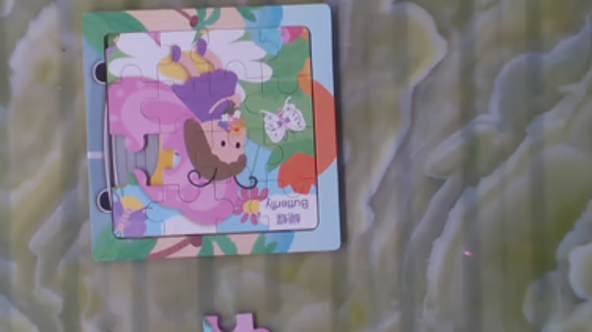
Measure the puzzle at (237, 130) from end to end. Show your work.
Physical span: about 14.6 cm
Opposite edges: (89, 137), (336, 126)
Span in pixels = sqrt((336 - 89)^2 + (137 - 126)^2) = 247 px
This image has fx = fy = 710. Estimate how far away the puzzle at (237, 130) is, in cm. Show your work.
Depth = focal length * physical span / span in pixels = 710 * 14.6 / 247 = 42.0 cm
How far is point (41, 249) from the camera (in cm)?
42.1
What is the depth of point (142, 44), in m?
0.418
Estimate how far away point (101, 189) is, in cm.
41.9
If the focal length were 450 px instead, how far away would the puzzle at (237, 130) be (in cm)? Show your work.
Depth = focal length * physical span / span in pixels = 450 * 14.6 / 247 = 26.6 cm
